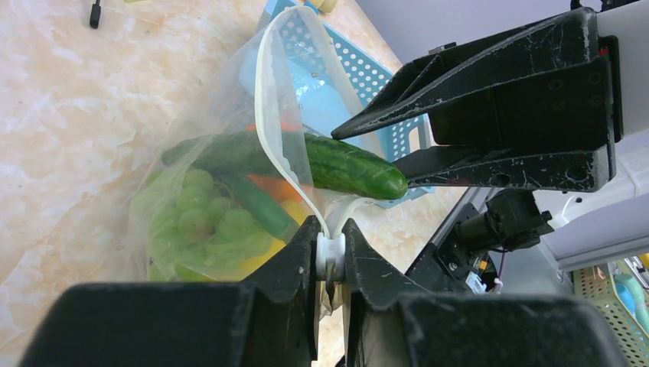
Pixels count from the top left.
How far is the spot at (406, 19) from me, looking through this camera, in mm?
approx. 803 mm

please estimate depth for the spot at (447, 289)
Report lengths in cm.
approx. 50.4 cm

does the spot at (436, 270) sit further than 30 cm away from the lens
yep

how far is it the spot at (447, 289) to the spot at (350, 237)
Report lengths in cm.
approx. 44.9 cm

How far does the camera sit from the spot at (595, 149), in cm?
approx. 15.1 cm

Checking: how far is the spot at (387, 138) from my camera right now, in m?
approx. 0.586 m

